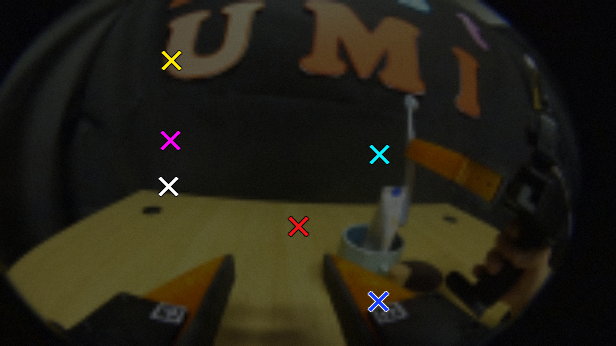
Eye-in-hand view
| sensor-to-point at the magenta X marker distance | 486 mm |
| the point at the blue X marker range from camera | 81 mm |
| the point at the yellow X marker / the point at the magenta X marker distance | 290 mm |
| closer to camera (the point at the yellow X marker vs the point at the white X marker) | the point at the yellow X marker |
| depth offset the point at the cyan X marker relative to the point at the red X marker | 118 mm |
